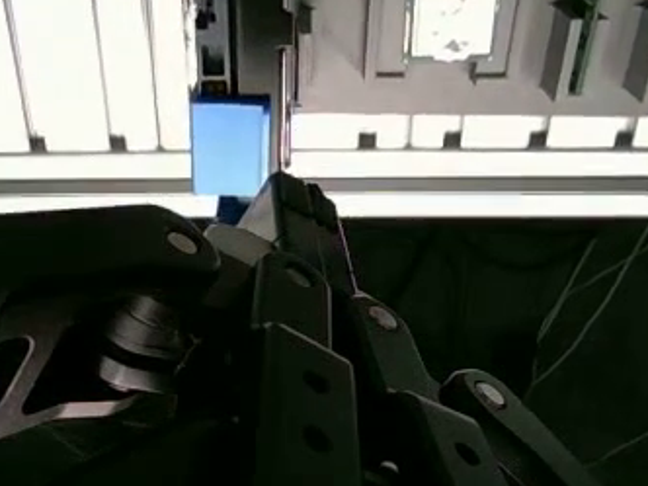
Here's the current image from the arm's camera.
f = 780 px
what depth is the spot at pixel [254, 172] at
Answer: Roughly 20.3 cm from the viewpoint.
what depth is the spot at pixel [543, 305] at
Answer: Roughly 141.9 cm from the viewpoint.
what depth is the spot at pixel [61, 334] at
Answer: Roughly 10.3 cm from the viewpoint.
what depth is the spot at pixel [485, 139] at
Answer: Roughly 37.3 cm from the viewpoint.
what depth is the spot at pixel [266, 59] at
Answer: Roughly 19.3 cm from the viewpoint.
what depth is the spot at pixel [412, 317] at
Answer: Roughly 141.3 cm from the viewpoint.
